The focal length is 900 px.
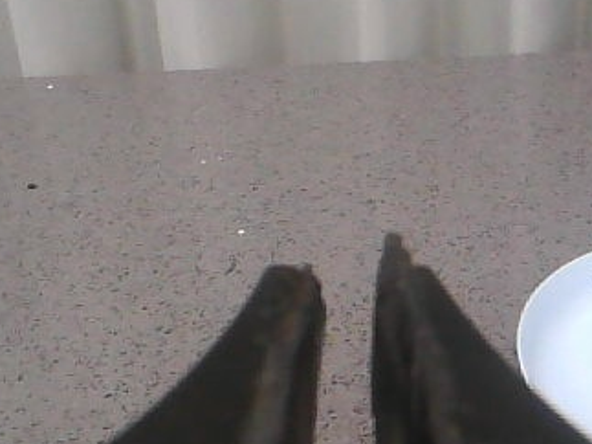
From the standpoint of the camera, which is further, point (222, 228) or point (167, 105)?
point (167, 105)

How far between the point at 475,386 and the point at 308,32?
2.349 ft

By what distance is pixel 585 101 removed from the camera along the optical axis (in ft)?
2.144

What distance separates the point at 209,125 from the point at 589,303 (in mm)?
335

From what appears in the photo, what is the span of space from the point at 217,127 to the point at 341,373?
11.66 inches

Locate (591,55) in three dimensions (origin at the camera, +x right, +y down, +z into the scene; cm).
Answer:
(24.8, -13.8, 73.2)

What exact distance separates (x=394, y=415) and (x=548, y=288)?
34.2 cm

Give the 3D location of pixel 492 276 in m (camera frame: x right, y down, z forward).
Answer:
(0.104, 0.029, 0.477)

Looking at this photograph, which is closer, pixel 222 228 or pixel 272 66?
pixel 222 228

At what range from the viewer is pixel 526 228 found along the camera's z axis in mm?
513

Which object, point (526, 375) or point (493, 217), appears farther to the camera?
point (493, 217)

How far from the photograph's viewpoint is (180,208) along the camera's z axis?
0.570 metres

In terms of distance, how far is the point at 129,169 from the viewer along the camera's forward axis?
0.624m

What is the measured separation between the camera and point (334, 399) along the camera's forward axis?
409 mm

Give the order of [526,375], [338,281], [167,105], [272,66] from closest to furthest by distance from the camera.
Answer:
[526,375] → [338,281] → [167,105] → [272,66]

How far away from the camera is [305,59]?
0.794 meters

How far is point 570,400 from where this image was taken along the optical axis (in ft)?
1.278

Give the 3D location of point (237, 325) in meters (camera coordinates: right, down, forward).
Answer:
(-0.006, 0.011, 0.102)

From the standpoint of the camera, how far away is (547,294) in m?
0.429

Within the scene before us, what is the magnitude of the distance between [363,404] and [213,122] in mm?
332

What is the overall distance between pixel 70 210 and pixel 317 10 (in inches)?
11.83

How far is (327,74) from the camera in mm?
750

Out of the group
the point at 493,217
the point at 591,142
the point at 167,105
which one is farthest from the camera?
the point at 167,105
